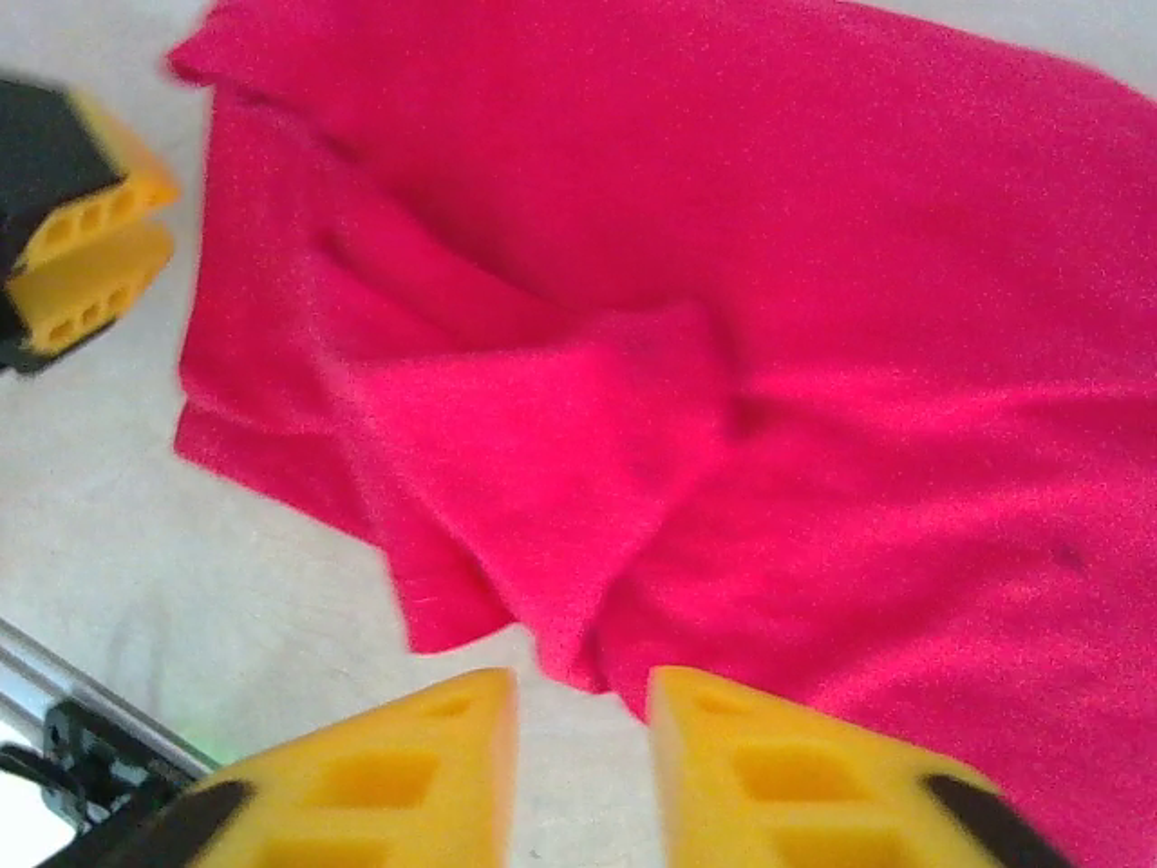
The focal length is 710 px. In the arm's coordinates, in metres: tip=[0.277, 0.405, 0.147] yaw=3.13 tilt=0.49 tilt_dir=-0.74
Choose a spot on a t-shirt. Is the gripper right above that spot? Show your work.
T-shirt: pixel (545, 490)
Going straight down, the gripper lands at: (729, 514)
Gap right in the picture: about -0.040 m
Gap up in the picture: about 0.011 m
Picture right, in the arm's axes = (cos(yaw), sin(yaw)) = (cos(3.13), sin(3.13)) = (-1.000, 0.012)
Picture up, in the arm's axes = (-sin(yaw), cos(yaw)) = (-0.012, -1.000)
Move = gap right * picture right + gap up * picture up = -0.040 * (-1.000, 0.012) + 0.011 * (-0.012, -1.000) = (0.040, -0.011) m
New position = tip + move = (0.277, 0.405) + (0.040, -0.011) = (0.317, 0.394) m
Length of the move = sqrt(0.040^2 + (-0.011)^2) = 0.041 m
Lined up (within 0.02 m)? 0.041 >= 0.02, so no
